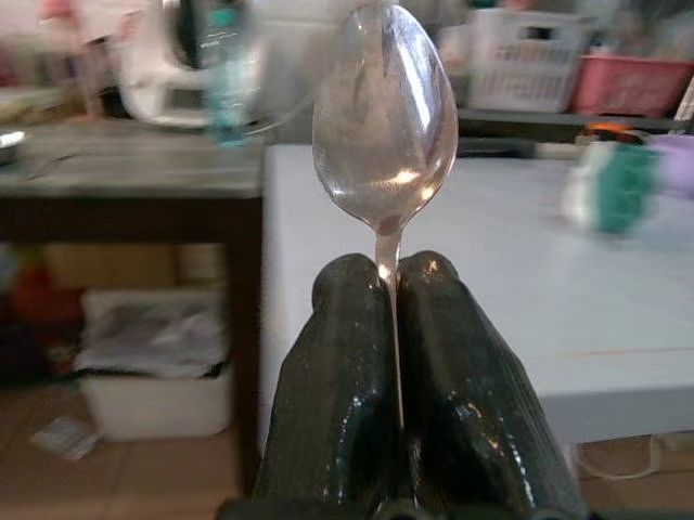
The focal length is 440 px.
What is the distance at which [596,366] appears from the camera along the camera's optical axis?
0.263 m

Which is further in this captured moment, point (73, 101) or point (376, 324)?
point (73, 101)

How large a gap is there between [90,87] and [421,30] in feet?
3.607

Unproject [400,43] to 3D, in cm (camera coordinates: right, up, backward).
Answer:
(1.4, 5.4, -11.4)

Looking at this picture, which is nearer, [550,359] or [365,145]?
[365,145]

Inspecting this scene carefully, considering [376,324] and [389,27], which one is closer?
[376,324]

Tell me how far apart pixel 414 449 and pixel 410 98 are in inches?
3.23

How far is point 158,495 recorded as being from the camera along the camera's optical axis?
2.971 feet

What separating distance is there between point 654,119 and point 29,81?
145.5cm

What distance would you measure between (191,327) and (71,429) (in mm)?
397

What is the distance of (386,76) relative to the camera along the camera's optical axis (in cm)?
11.2

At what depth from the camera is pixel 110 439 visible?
3.373ft

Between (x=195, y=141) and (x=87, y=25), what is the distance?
1.753 ft

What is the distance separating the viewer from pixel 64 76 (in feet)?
3.142

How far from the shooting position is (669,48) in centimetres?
93.4

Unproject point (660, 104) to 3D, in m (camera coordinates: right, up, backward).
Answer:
(0.695, 0.326, -0.963)

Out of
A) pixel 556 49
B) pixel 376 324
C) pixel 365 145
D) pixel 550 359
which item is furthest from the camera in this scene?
pixel 556 49

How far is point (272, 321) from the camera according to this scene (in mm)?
285

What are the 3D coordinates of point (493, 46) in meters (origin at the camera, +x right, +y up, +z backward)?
(0.290, 0.406, -0.857)

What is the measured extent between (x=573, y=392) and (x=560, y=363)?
0.090 ft

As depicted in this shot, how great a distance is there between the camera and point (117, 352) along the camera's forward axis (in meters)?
0.934

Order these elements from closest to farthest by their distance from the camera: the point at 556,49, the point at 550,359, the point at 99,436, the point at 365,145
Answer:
the point at 365,145, the point at 550,359, the point at 556,49, the point at 99,436

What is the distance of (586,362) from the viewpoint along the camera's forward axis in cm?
26.6
